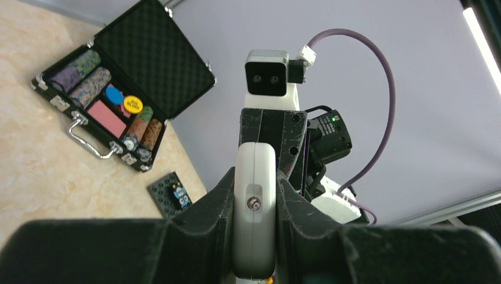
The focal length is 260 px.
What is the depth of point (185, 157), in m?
0.884
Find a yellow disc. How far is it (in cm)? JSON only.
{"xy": [133, 103], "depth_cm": 70.3}
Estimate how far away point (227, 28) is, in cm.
86.8
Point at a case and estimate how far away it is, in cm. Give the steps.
Pixel: (160, 72)
Opposite edges: (71, 138), (194, 49)
Size in pixels = sqrt((194 - 71)^2 + (138 - 49)^2) = 152 px
Actual size: about 40.1 cm
Depth = focal length * actual size / size in pixels = 260 * 40.1 / 152 = 68.6 cm
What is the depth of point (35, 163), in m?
0.447
